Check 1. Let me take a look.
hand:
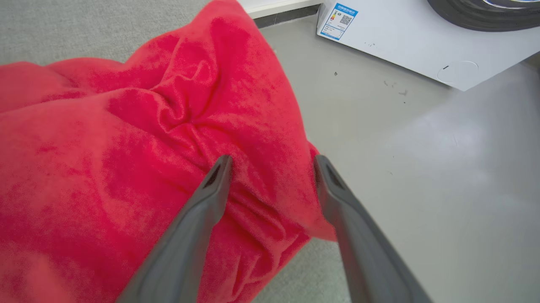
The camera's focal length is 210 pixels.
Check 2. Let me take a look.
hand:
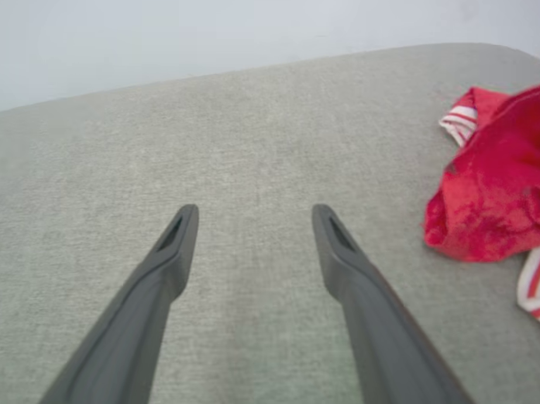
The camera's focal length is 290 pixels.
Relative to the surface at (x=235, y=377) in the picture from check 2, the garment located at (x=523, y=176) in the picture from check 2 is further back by 3 cm.
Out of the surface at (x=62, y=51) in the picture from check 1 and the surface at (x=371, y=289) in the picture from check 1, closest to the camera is the surface at (x=371, y=289) in the picture from check 1.
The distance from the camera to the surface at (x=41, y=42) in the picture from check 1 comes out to 14 cm.
